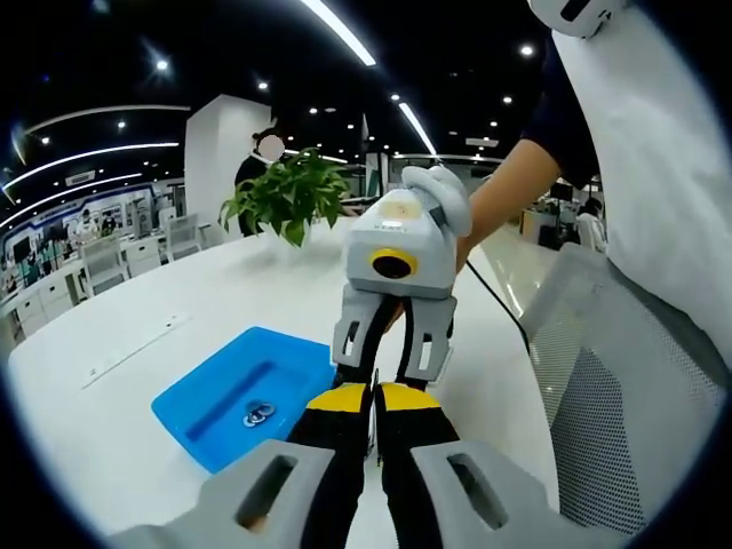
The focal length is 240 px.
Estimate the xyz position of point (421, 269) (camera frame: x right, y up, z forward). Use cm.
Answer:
(2.9, 0.4, 13.9)

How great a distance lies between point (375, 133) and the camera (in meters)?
4.622

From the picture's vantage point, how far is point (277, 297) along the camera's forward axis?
18.16 inches

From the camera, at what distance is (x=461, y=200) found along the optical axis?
134 mm

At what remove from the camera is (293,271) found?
617mm

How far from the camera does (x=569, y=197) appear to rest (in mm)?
3826

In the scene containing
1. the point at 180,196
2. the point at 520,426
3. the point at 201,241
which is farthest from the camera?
the point at 180,196

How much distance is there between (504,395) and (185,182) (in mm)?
4107

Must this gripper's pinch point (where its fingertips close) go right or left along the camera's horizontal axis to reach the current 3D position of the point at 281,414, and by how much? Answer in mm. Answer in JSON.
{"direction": "left", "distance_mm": 90}

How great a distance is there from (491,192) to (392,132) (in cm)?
539.6

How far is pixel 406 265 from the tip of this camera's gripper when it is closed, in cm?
6.9

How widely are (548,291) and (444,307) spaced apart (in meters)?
0.278

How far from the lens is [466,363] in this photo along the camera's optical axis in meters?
0.270

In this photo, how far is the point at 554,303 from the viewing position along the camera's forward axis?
29.9 centimetres

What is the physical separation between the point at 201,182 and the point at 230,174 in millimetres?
473

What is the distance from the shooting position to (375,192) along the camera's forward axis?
6.628 feet

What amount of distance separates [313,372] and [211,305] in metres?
0.324

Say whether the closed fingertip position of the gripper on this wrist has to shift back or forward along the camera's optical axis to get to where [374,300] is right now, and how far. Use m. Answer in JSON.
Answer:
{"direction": "forward", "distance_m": 0.063}

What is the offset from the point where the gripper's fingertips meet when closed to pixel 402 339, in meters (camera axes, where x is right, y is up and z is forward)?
(0.040, -0.031, 0.214)

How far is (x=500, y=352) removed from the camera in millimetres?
280

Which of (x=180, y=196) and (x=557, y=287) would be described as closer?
(x=557, y=287)

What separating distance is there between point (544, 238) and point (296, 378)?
561.4cm

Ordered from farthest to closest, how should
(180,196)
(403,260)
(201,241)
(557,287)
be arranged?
(180,196), (201,241), (557,287), (403,260)

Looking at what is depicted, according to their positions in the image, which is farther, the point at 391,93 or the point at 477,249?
the point at 391,93

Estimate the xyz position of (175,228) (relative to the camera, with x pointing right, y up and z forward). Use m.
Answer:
(-2.155, 0.521, 1.986)

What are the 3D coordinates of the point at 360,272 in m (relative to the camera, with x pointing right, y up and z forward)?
(-0.007, 0.002, 0.155)
